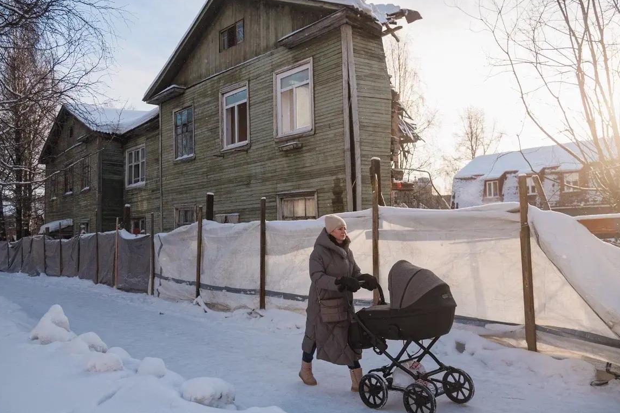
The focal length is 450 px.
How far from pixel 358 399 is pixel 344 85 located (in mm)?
8329

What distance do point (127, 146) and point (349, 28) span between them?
14.4m

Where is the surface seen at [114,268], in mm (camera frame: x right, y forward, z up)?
(-6187, 14061, -1968)

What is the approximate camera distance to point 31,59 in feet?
23.9

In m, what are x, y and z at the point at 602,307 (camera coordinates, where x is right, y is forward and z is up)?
(2.72, 4.27, -0.94)

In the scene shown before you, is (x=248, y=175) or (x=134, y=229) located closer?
(x=248, y=175)

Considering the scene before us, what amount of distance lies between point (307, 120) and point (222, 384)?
9.18 metres

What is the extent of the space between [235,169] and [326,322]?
33.7 ft

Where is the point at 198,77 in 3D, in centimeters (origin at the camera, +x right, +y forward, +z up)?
(-394, 1576, 456)

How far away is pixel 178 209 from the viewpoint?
653 inches

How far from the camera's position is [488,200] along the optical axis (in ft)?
129

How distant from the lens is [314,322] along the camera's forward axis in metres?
4.56

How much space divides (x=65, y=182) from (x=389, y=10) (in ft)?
70.8

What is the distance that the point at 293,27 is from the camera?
40.7 ft

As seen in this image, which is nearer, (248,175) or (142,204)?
(248,175)

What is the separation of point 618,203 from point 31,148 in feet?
39.7

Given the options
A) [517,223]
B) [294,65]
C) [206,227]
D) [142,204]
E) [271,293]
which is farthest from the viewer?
[142,204]

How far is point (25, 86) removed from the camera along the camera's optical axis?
747 centimetres

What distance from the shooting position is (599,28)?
21.9 ft

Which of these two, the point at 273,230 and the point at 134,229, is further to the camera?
the point at 134,229

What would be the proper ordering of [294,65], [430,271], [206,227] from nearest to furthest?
[430,271] < [206,227] < [294,65]

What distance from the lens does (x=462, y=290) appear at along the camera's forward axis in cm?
606

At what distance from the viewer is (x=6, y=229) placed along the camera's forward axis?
96.8 ft
